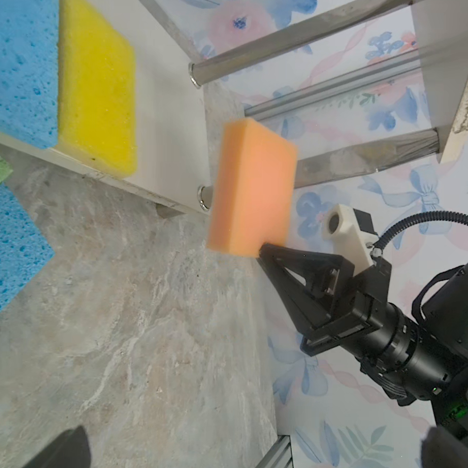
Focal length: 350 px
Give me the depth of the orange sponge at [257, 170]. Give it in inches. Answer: approx. 11.5 inches
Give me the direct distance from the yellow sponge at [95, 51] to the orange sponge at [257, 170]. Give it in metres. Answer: approx. 0.152 metres
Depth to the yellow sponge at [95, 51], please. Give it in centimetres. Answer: approx. 26.9 centimetres
